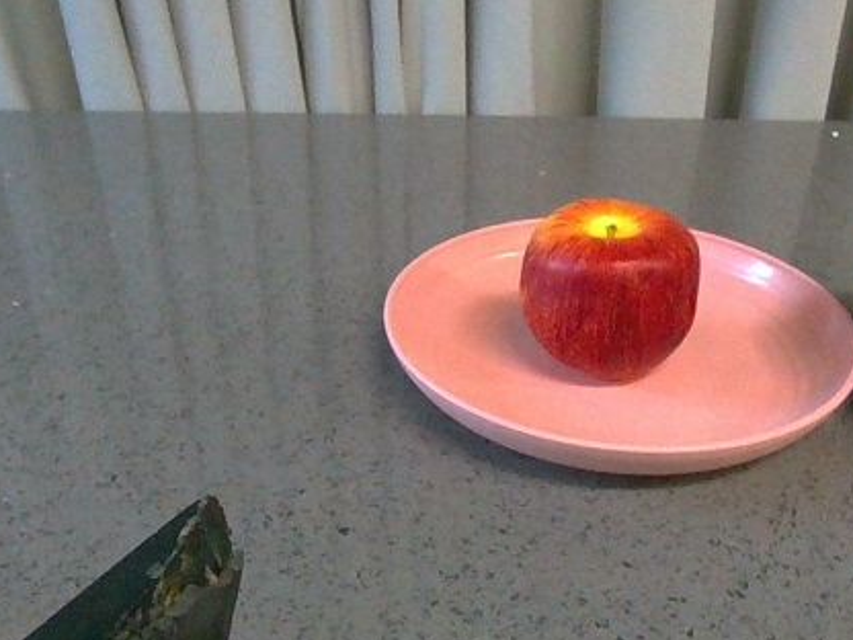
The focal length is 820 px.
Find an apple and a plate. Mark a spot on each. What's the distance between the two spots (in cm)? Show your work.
Apple: pixel (610, 290), depth ≈ 30.0 cm
Plate: pixel (448, 353), depth ≈ 34.9 cm
Gap across the image ≈ 6.6 cm
Depth gap = 34.9 − 30.0 = 4.9 cm
Straight-line distance = √(gap across the image² + depth gap²) = √(6.6² + 4.9²) = 8.2 cm
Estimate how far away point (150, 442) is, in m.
0.305
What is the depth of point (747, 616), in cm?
23.7
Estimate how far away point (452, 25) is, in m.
0.675
